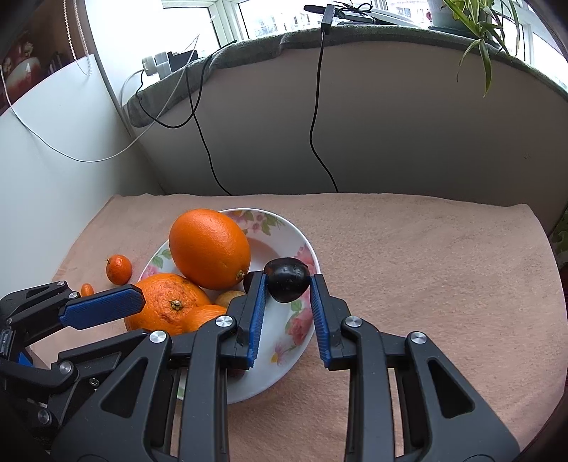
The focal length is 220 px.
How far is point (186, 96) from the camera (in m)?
0.329
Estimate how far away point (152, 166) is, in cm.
52.0
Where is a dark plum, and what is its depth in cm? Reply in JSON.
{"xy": [288, 280], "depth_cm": 11.2}
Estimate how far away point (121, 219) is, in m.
0.337
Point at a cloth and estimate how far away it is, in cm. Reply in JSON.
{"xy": [426, 256], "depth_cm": 16.5}
